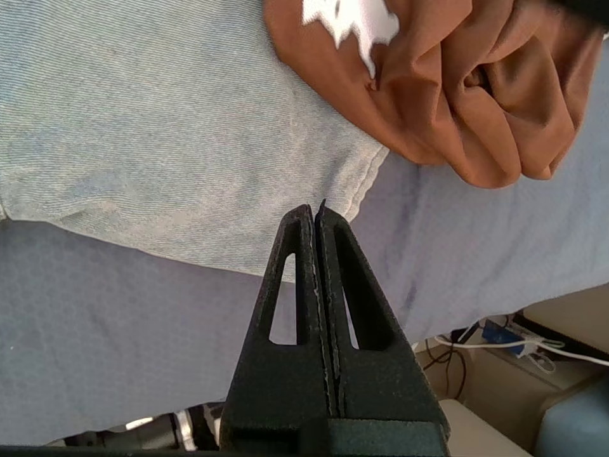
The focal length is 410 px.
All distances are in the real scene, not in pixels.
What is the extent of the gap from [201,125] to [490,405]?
4.519ft

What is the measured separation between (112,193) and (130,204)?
12 millimetres

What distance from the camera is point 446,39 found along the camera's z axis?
275mm

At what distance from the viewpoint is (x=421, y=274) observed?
391 millimetres

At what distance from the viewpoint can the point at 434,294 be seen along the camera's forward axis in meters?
0.414

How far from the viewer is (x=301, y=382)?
0.077 meters

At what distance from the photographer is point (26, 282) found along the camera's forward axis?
222mm

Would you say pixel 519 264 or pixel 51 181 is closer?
pixel 51 181

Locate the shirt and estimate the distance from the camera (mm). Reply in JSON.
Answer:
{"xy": [440, 96], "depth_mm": 273}

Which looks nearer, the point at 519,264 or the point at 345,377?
the point at 345,377

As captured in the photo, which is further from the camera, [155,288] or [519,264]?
[519,264]

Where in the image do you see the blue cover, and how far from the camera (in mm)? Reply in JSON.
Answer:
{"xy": [61, 305], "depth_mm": 236}

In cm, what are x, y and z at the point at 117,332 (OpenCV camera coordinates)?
(-12.4, 6.9, 26.2)

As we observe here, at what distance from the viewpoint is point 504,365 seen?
1269 millimetres

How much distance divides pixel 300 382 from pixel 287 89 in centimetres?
21.8

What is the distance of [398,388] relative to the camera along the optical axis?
0.076 m

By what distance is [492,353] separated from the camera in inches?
51.37

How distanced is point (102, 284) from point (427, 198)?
26.6cm

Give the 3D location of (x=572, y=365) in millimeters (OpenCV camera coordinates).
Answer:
(785, 403, 1249)
